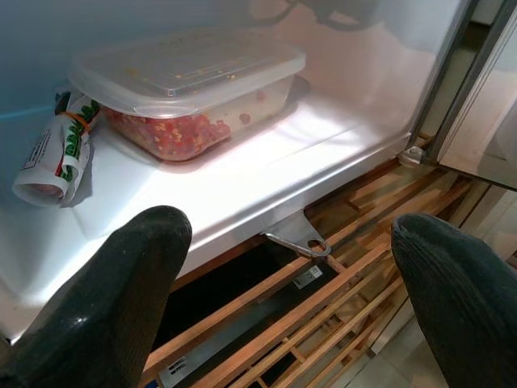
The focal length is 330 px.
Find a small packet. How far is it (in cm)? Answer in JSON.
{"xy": [49, 178], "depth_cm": 20.3}
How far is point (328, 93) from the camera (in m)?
0.390
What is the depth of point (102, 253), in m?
0.068
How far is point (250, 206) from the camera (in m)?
0.241
